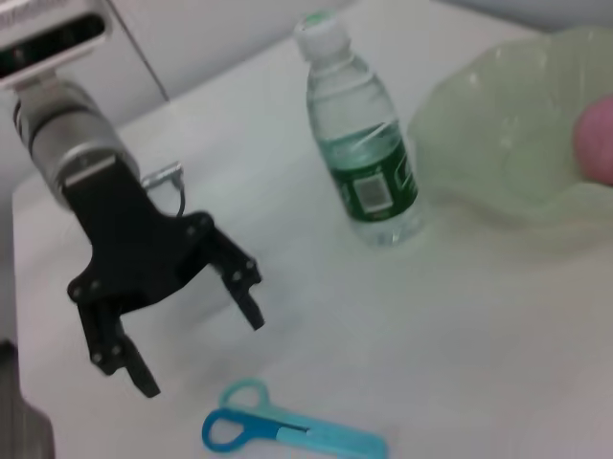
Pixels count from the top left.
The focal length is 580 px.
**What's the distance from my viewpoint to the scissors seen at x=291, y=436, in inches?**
13.9 in or so.

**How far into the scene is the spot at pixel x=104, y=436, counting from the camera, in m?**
The camera is 0.411 m from the spot at pixel x=104, y=436.

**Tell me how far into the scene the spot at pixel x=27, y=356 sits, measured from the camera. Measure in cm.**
Close to 50.2 cm.

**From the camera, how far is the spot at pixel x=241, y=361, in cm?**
The spot at pixel x=241, y=361 sits about 41.8 cm away.

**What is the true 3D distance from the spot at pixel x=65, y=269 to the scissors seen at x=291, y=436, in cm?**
Estimated: 33.6 cm.

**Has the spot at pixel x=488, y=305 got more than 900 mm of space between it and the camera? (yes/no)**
no

